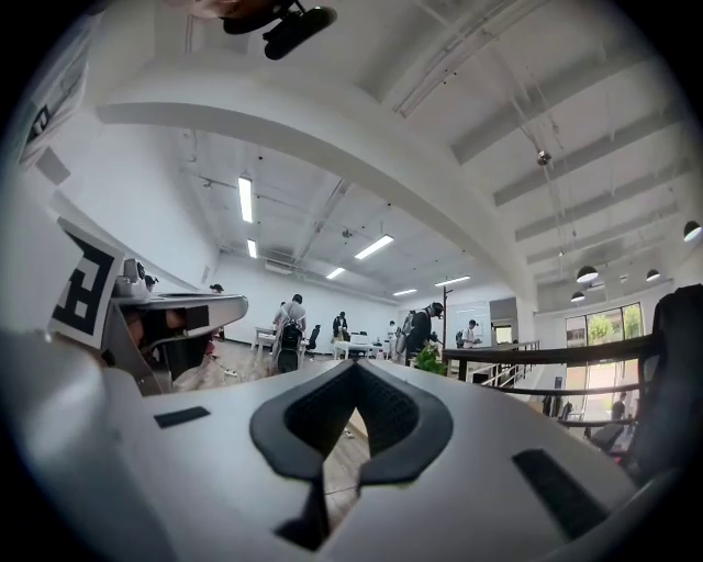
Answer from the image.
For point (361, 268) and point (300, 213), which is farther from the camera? The farther one is point (361, 268).
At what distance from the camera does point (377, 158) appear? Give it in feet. Depth: 3.6 ft.
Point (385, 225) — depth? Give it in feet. 13.5 ft.
